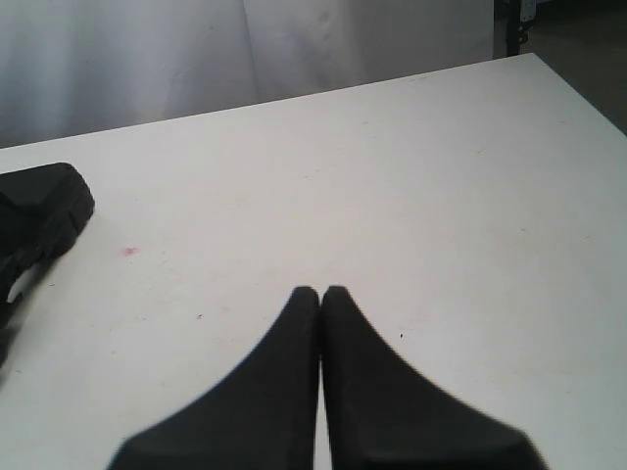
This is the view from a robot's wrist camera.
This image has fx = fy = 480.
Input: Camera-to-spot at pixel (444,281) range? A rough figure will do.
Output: 354 mm
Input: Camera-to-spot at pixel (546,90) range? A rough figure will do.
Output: 554 mm
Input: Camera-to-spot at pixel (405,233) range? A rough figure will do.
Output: 404 mm
